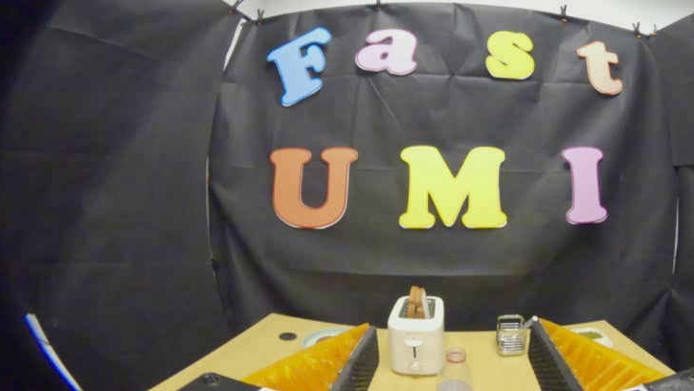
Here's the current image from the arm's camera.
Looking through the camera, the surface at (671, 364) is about 539 millimetres away.
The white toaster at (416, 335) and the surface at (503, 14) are 1334 millimetres apart.
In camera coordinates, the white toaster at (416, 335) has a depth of 588 millimetres.
